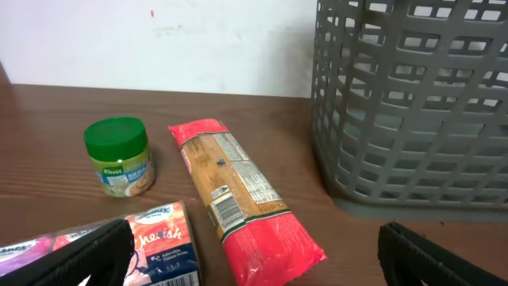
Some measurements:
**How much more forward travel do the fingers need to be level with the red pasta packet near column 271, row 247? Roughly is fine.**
Approx. 0.10 metres.

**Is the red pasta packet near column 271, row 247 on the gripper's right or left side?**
Right for the red pasta packet near column 271, row 247.

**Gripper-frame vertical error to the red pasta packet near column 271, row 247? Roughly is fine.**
It's 0.12 metres down.

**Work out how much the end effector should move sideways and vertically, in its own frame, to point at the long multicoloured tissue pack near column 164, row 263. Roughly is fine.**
You'd move 0.07 metres left and 0.10 metres down.

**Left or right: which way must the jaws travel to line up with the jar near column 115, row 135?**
Should be left.

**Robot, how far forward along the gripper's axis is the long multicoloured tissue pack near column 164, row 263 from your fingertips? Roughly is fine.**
About 0.07 metres along the axis.

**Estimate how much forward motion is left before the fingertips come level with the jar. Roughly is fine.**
About 0.19 metres, forward only.

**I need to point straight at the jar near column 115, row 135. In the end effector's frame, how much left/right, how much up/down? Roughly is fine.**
Go 0.16 metres left and 0.05 metres down.

